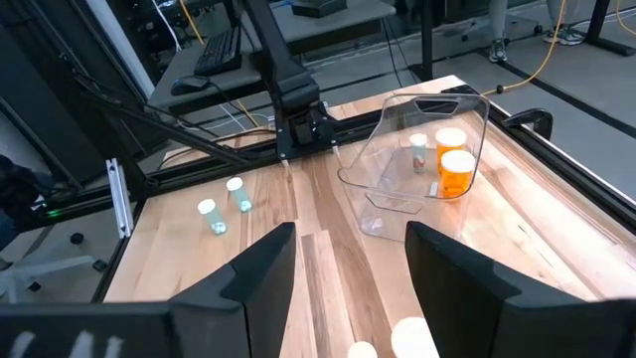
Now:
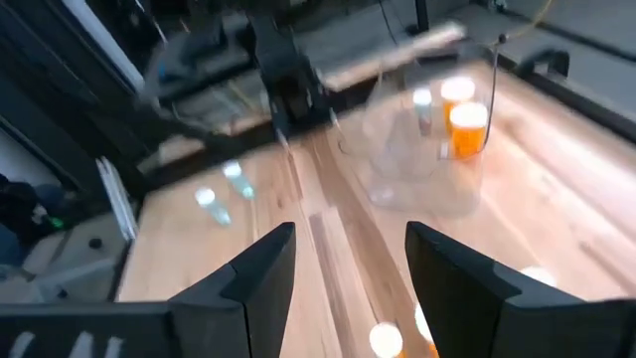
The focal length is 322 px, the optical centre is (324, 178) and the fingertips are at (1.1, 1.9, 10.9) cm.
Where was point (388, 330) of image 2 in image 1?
[366, 348]
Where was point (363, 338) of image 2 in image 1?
[341, 355]
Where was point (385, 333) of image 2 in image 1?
[362, 351]
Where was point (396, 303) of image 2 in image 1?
[374, 326]
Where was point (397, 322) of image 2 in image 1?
[373, 343]
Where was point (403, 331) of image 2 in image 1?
[379, 351]
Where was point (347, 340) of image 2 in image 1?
[325, 356]
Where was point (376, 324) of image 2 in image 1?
[354, 343]
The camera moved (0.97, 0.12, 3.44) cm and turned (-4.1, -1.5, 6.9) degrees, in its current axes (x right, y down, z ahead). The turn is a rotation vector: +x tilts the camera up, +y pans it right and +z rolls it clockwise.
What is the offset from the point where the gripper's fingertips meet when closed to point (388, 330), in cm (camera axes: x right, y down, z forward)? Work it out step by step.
In image 1: (366, 348)
Lens distortion: small
With the camera's turn undone = (366, 348) rotated by (4.1, 1.5, -6.9) degrees = (391, 314)
Disparity in y = 314 - 330 = -16 px
Pixels from centre = 314 - 178 = 136 px
Depth = (focal length · move down - pixels from centre · move ahead) / disparity = (322 · 0.12 - 136 · 3.44) / (-16) = (38.64 - 467.84) / (-16) = -429.2 / (-16) = 26.8 cm
Right of the camera = (x - centre x) · depth / focal length = (388 - 324) · 26.8 / 322 = 5.3 cm
Down from the camera = (y - centre y) · depth / focal length = (330 - 178) · 26.8 / 322 = 12.7 cm
Offset = (right, down, depth) - fingertips = (5.3, 12.7, 26.8) - (1.1, 1.9, 10.9) = (4.2, 10.8, 15.9) cm
If I closed now, would that point be between the fingertips? no
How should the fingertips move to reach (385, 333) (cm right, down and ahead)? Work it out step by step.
In image 1: (362, 351)
Lens distortion: small
With the camera's turn undone = (362, 351) rotated by (4.1, 1.5, -6.9) degrees = (388, 317)
Disparity in y = 317 - 333 = -16 px
Pixels from centre = 317 - 178 = 139 px
Depth = (focal length · move down - pixels from centre · move ahead) / disparity = (322 · 0.12 - 139 · 3.44) / (-16) = (38.64 - 478.16) / (-16) = -439.52 / (-16) = 27.5 cm
Right of the camera = (x - centre x) · depth / focal length = (385 - 324) · 27.5 / 322 = 5.2 cm
Down from the camera = (y - centre y) · depth / focal length = (333 - 178) · 27.5 / 322 = 13.2 cm
Offset = (right, down, depth) - fingertips = (5.2, 13.2, 27.5) - (1.1, 1.9, 10.9) = (4.1, 11.3, 16.6) cm
If I closed now, would that point be between the fingertips? no
